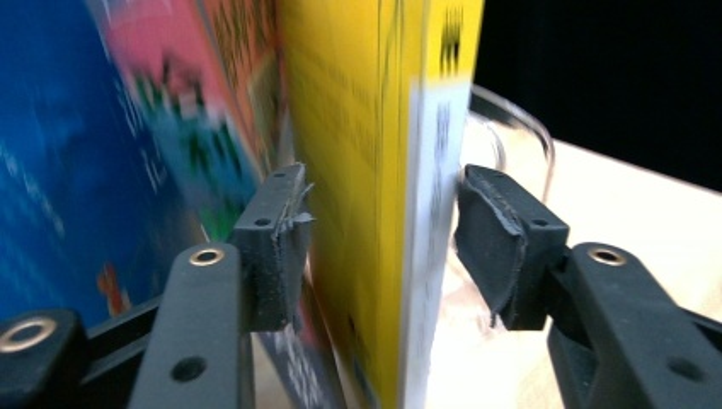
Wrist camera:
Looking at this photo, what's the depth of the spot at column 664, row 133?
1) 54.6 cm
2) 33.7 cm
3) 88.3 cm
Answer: 3
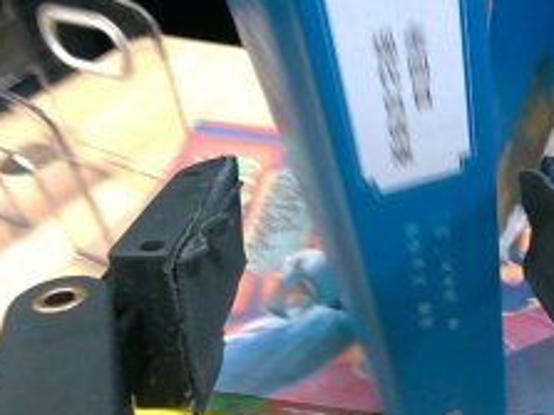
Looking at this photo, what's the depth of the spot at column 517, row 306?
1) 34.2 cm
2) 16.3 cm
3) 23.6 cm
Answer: 3
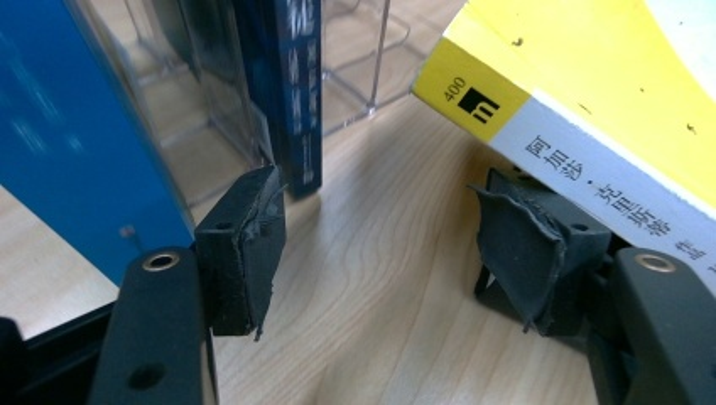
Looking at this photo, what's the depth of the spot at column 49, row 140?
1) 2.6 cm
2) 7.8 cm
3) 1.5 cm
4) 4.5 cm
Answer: 2
